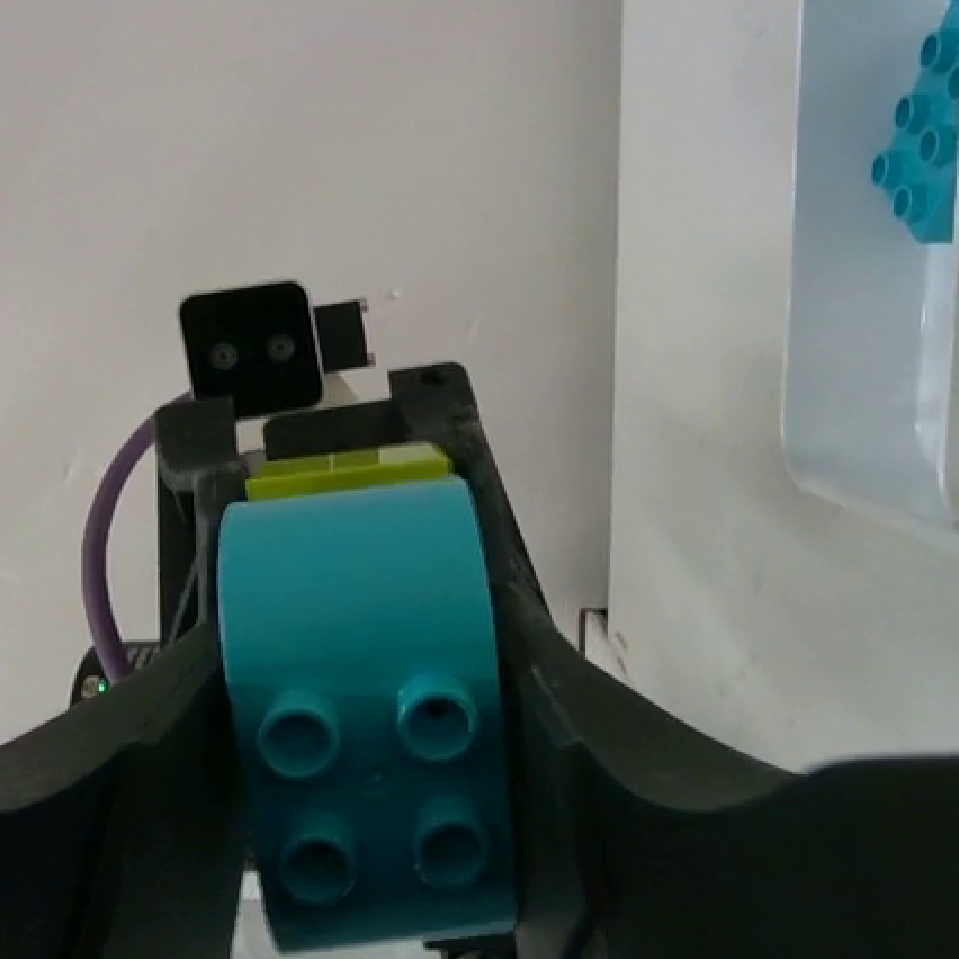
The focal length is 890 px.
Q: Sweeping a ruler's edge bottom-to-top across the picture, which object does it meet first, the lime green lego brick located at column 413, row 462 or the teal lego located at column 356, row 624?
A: the teal lego
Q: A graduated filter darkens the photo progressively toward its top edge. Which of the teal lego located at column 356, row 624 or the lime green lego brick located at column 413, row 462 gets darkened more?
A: the lime green lego brick
